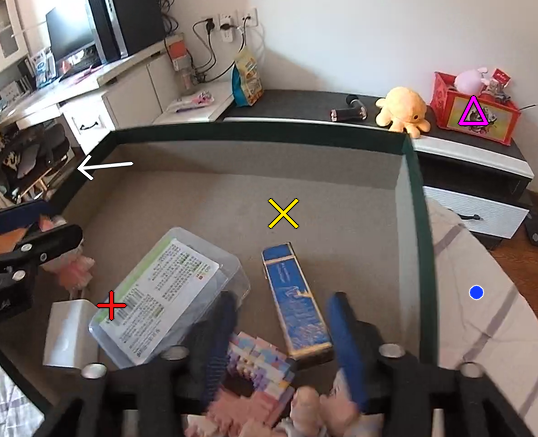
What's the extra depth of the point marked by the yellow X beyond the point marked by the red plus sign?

roughly 0.075 m

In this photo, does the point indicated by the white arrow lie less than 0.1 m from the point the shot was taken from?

no

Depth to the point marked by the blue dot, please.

roughly 0.146 m

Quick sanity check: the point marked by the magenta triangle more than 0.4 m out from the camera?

yes

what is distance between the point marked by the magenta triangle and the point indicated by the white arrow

roughly 1.102 m

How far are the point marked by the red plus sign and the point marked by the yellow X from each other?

roughly 0.138 m

